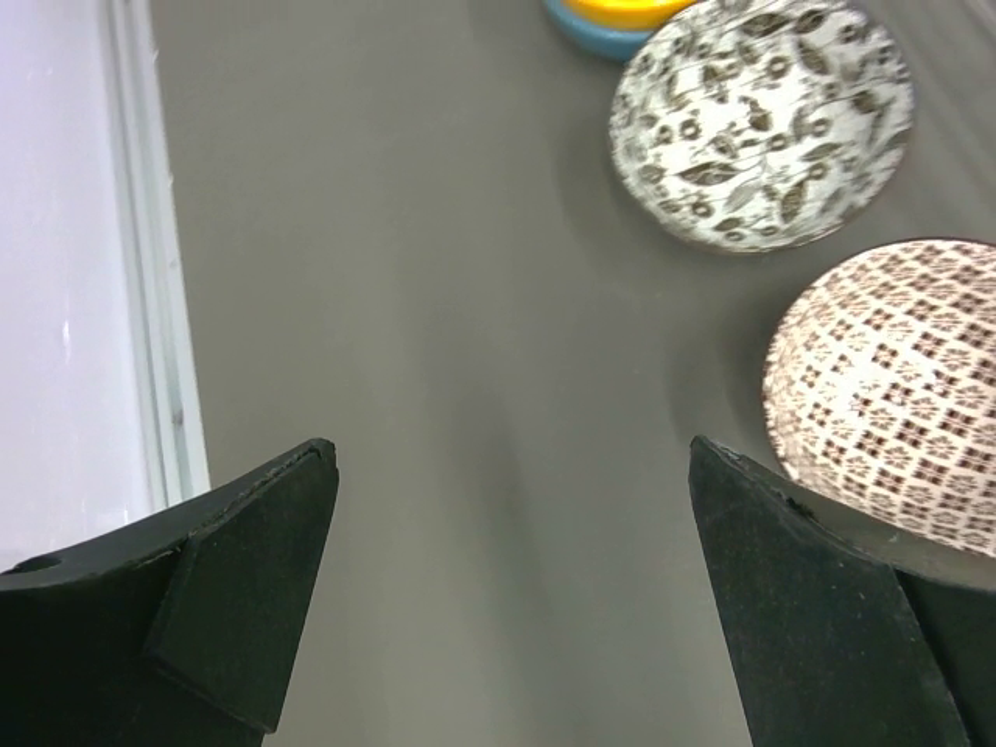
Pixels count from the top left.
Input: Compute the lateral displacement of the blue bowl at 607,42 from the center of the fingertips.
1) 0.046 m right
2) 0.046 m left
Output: 1
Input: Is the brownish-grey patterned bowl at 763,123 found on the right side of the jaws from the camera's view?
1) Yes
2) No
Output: 1
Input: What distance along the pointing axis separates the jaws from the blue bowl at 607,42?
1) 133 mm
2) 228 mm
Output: 2
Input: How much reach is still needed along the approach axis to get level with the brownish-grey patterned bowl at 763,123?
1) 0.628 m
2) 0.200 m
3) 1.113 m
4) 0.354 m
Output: 2
